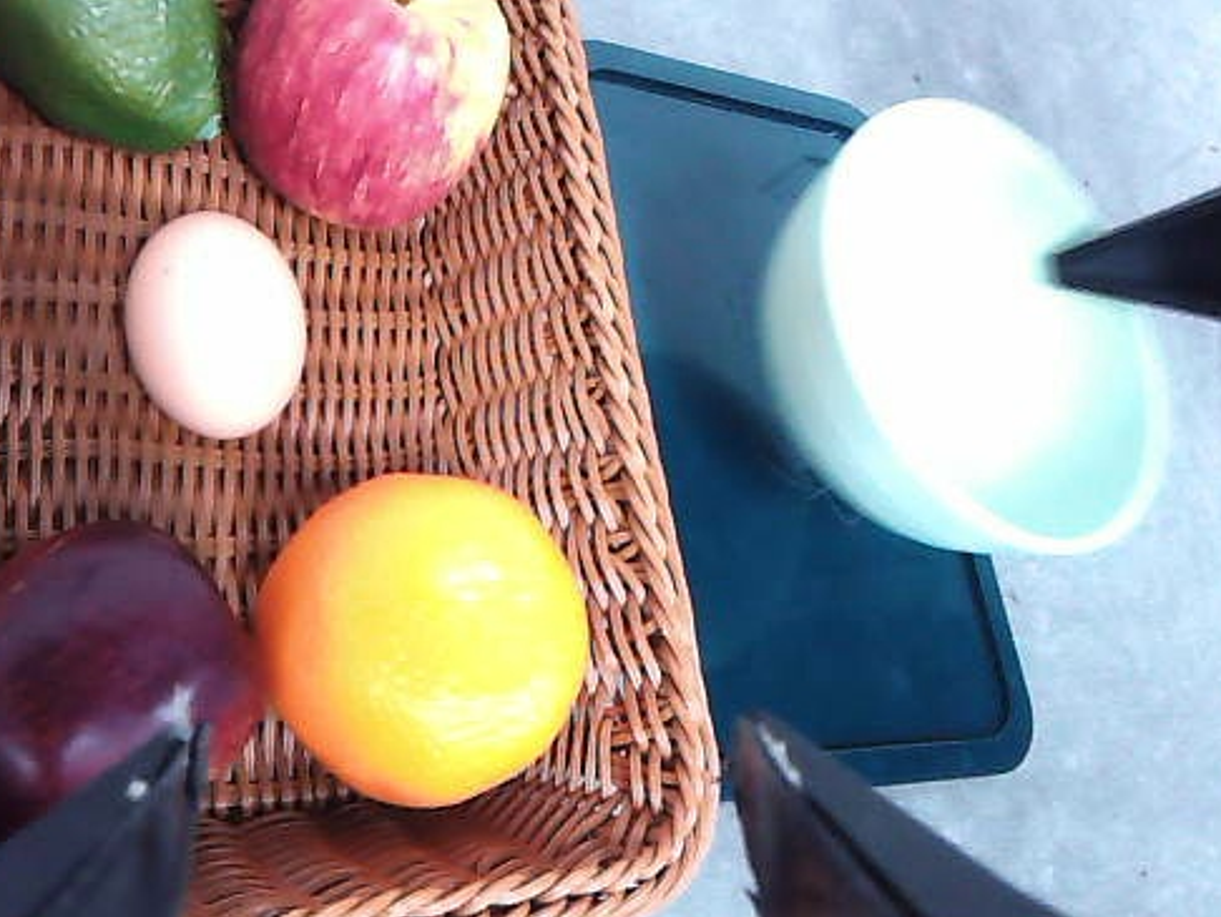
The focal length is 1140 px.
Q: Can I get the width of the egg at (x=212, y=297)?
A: 42 millimetres
